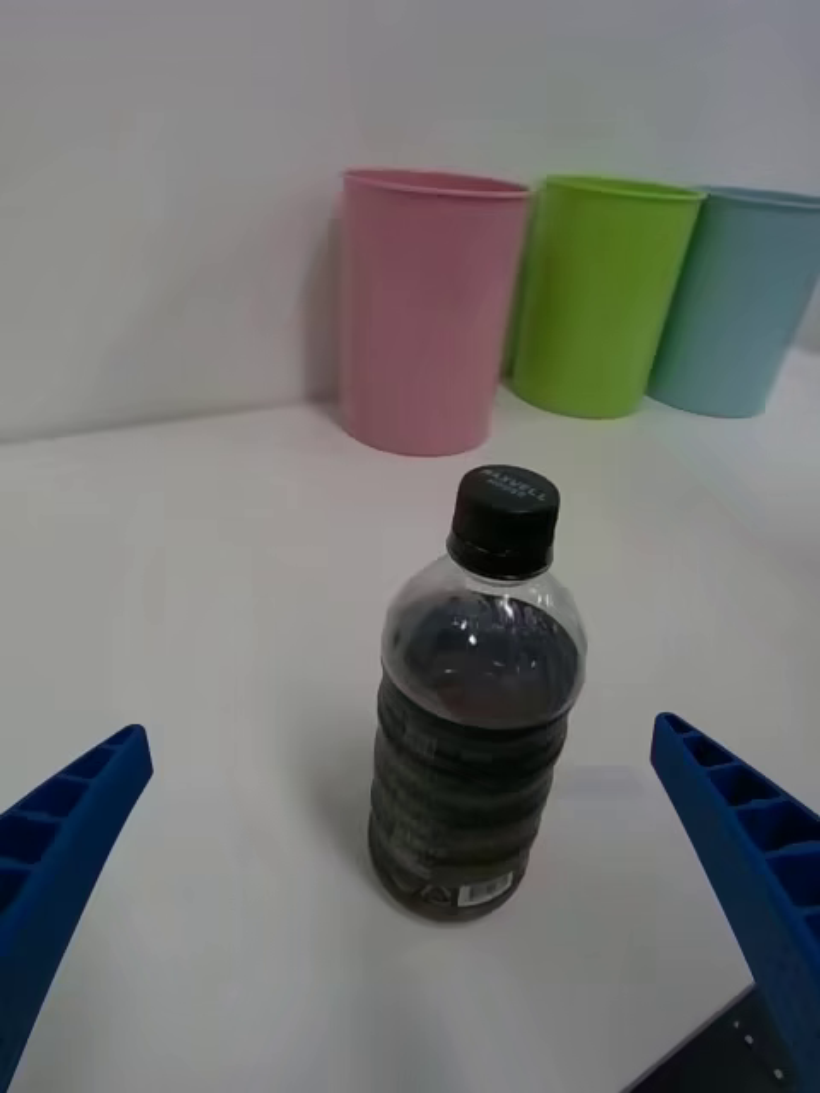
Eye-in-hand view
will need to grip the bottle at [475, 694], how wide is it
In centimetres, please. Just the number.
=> 6
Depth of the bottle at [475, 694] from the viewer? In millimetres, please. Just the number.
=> 203
